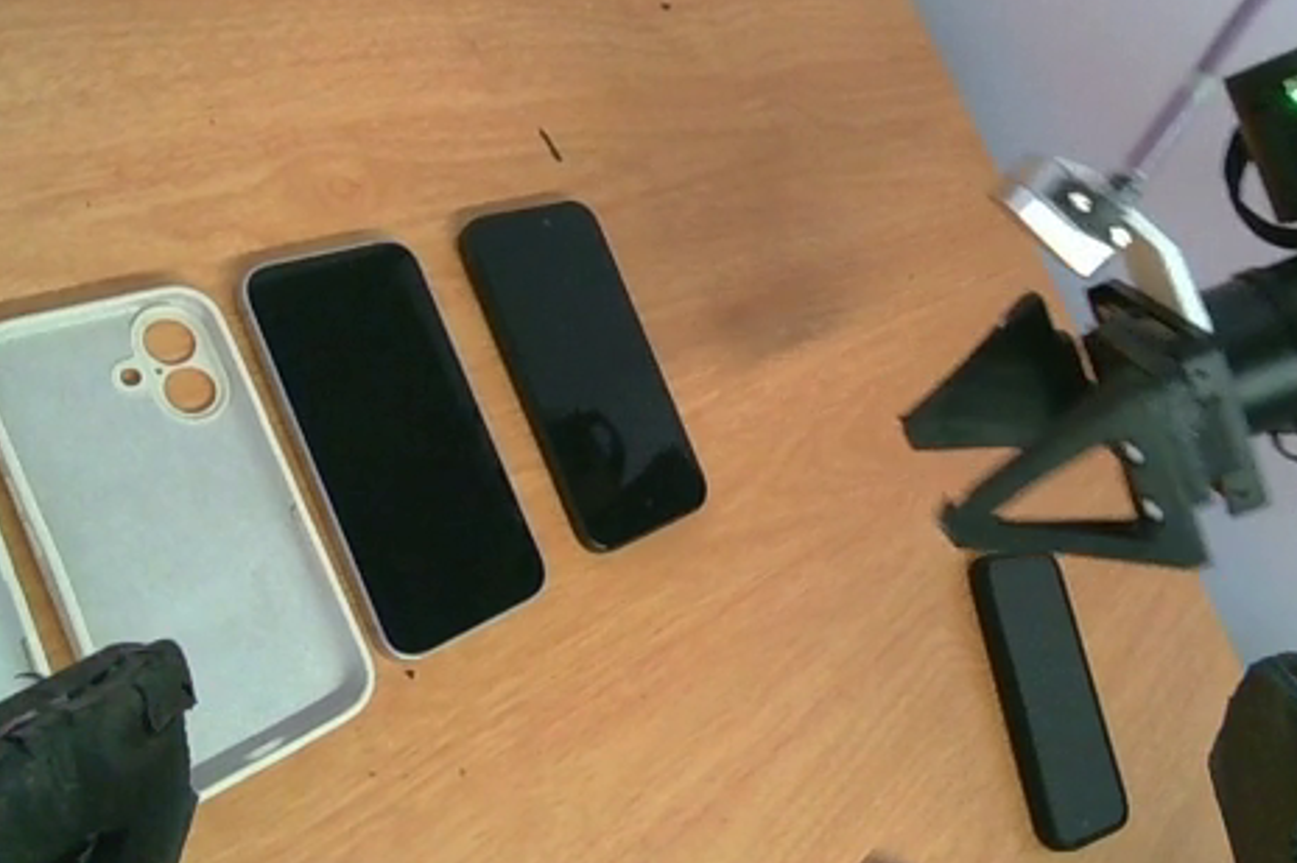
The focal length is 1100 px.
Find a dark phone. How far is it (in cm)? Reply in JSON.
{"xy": [1071, 775], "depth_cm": 56.0}
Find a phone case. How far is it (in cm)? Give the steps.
Location: (157, 495)
Opposite edges: (75, 309), (270, 763)
Size in the image = √((270 − 75)² + (763 − 309)²) = 494 px
Real size ≈ 15.1 cm
Depth = focal length × real size / size in the image = 1100 × 15.1 / 494 = 33.6 cm
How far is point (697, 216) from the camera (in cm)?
54.9
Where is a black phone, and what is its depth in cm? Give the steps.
Location: (387, 417)
Opposite edges: (319, 254), (473, 626)
Size in the image = √((473 − 319)² + (626 − 254)²) = 403 px
Real size ≈ 14.4 cm
Depth = focal length × real size / size in the image = 1100 × 14.4 / 403 = 39.3 cm
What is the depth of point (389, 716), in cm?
35.9
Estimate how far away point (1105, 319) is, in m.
0.407
